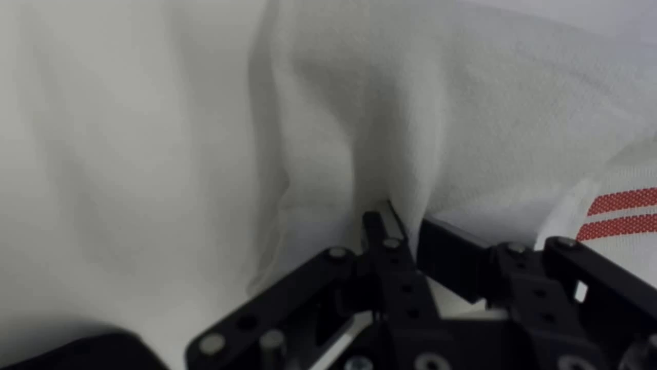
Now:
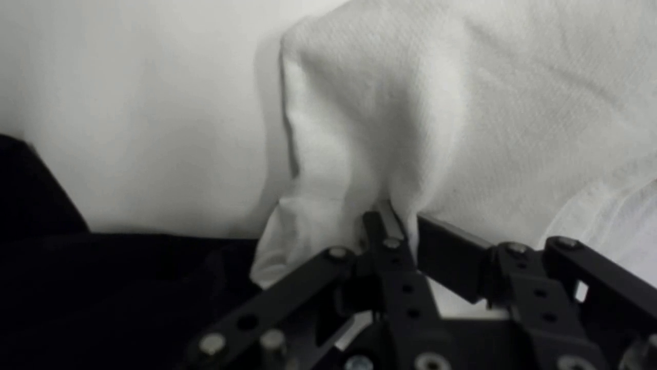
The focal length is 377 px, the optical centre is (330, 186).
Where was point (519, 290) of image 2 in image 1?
on the gripper
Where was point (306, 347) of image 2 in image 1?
on the gripper
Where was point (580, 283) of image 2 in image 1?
on the gripper
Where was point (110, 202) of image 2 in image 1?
out of view
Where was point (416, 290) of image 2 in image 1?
on the gripper
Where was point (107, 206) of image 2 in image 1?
out of view
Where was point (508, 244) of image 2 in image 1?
on the gripper
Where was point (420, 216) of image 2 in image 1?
moved
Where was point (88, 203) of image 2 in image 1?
out of view
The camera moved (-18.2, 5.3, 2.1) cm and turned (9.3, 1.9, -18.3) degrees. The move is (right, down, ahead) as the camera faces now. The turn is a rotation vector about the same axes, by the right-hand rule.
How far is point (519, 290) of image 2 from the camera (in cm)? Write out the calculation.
Same point in image 1: it moves with the camera, so can't triangulate
Depth by eye ≈ 9.7 cm
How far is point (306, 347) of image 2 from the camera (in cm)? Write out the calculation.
Same point in image 1: it moves with the camera, so can't triangulate
Depth by eye ≈ 10.1 cm
